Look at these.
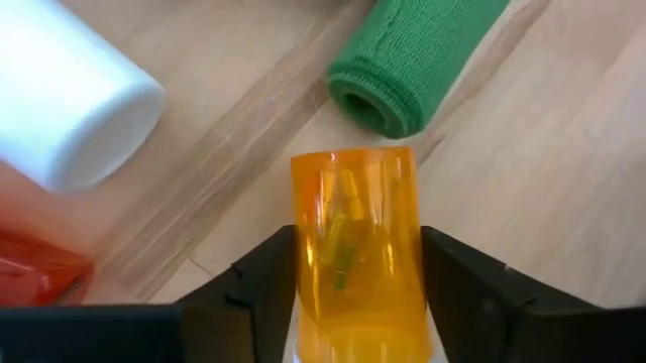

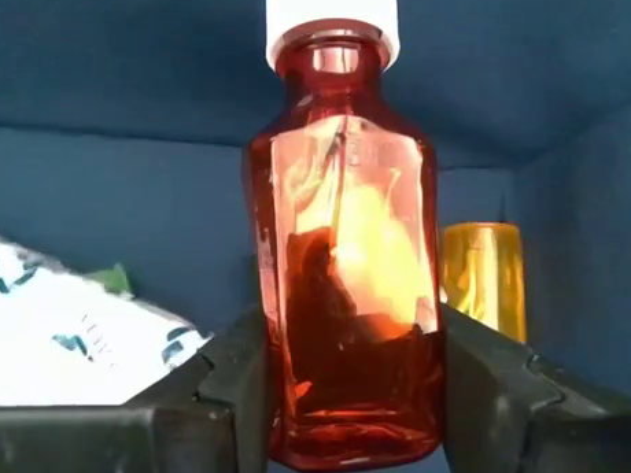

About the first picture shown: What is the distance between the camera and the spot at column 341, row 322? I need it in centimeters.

9.2

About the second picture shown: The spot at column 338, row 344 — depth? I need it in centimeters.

7.7

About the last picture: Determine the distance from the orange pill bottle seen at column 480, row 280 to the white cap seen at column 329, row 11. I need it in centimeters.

16.9

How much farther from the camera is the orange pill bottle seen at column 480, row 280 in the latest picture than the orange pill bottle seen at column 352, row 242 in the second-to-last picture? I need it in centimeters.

12.5

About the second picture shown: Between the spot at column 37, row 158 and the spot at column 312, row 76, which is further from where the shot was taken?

spot at column 37, row 158

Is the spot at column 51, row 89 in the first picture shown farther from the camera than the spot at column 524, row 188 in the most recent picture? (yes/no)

No.

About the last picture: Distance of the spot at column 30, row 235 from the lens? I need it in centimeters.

22.2

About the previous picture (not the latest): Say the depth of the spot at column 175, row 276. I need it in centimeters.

12.5

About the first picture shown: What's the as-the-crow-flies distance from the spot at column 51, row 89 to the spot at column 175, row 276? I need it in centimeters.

7.4

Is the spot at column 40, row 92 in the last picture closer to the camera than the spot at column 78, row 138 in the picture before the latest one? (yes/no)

No.

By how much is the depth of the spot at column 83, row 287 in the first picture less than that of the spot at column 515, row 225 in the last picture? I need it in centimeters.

13.5

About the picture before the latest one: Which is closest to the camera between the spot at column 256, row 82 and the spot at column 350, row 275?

spot at column 350, row 275

